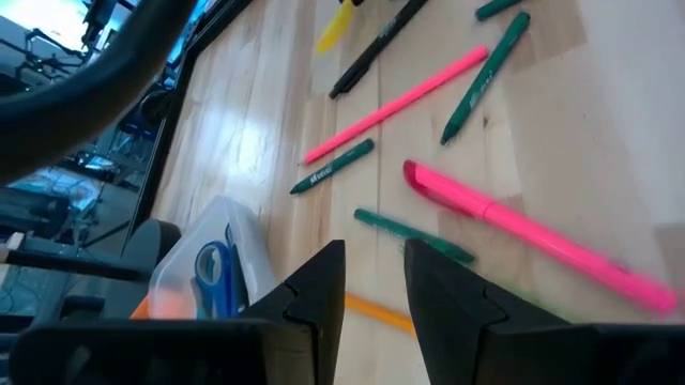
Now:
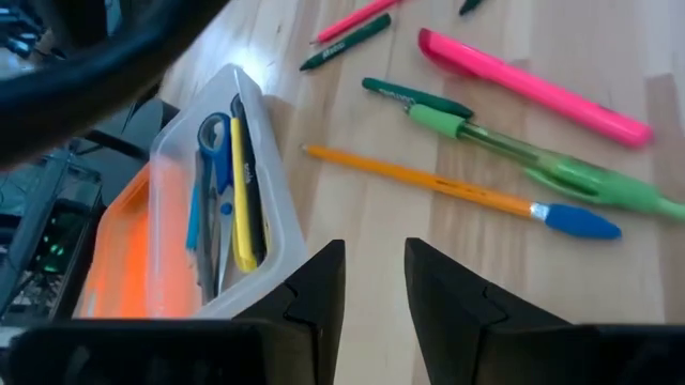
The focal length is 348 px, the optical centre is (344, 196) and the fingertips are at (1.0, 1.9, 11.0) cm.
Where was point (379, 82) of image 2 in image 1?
[372, 217]
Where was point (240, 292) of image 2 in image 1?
out of view
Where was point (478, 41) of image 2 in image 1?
[464, 172]
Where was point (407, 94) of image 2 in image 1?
[402, 232]
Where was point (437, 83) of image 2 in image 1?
[431, 218]
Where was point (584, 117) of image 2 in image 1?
[595, 273]
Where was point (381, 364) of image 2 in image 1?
out of view
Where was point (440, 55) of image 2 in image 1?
[429, 188]
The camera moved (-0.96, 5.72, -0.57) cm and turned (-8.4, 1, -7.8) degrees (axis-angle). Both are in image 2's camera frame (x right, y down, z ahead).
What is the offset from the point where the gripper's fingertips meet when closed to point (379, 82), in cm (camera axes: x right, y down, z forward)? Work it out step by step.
Match in image 1: (372, 217)
Lens distortion: small
With the camera's turn undone = (372, 217) rotated by (8.4, -1, 7.8) degrees = (366, 169)
Disparity in y = 169 - 82 = 87 px
Pixels from centre = 169 - 196 = -27 px
Depth = (focal length * move down - pixels from centre * move ahead) / disparity = (348 * 5.72 - (-27) * (-0.57)) / 87 = (1990.56 - 15.39) / 87 = 1975.17 / 87 = 22.7 cm
Right of the camera = (x - centre x) * depth / focal length = (379 - 344) * 22.7 / 348 = 2.3 cm
Down from the camera = (y - centre y) * depth / focal length = (82 - 196) * 22.7 / 348 = -7.4 cm
From the fingertips = (right, down, depth) - fingertips = (2.3, -7.4, 22.7) - (1.0, 1.9, 11.0) = (1.3, -9.3, 11.7) cm
Between the fingers? no
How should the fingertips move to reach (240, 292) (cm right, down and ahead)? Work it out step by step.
Match in image 1: out of view, so can't triangulate
Depth by eye ≈ 20.4 cm
Right of the camera = (x - centre x) * depth / focal length = (240 - 344) * 20.4 / 348 = -6.1 cm
Down from the camera = (y - centre y) * depth / focal length = (292 - 196) * 20.4 / 348 = 5.6 cm
From the fingertips = (right, down, depth) - fingertips = (-6.1, 5.6, 20.4) - (1.0, 1.9, 11.0) = (-7.1, 3.7, 9.4) cm
Between the fingers? no
